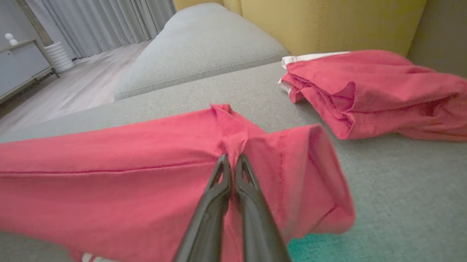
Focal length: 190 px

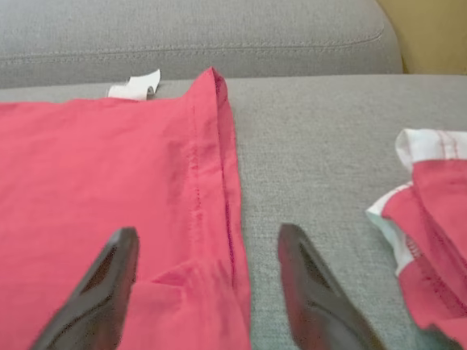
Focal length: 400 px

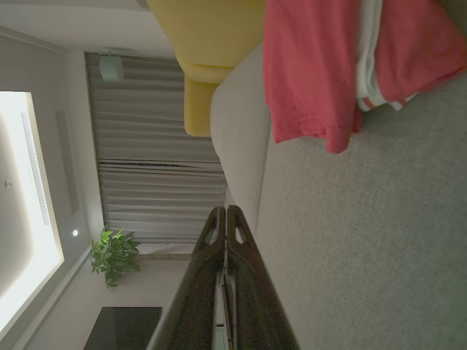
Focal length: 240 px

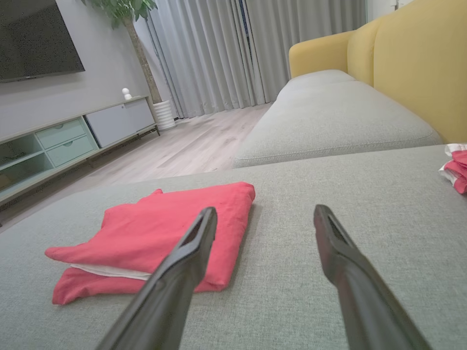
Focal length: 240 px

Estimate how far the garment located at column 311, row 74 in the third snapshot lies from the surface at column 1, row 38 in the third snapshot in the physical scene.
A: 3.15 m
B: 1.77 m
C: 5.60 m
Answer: A
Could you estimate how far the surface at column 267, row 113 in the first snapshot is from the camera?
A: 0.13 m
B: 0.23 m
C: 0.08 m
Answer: B
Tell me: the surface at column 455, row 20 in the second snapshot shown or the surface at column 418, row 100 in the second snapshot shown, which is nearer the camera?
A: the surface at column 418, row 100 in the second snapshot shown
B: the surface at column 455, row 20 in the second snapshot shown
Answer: A
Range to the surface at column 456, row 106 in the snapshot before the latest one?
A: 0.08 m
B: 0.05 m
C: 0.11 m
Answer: C
